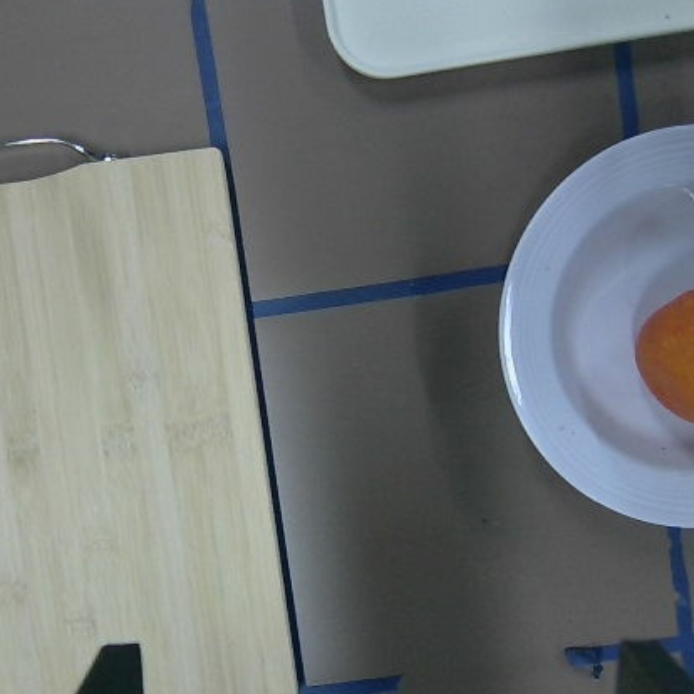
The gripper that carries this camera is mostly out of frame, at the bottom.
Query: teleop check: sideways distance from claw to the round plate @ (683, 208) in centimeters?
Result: right by 19.7 centimeters
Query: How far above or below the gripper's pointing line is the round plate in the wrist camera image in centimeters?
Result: up by 12.5 centimeters
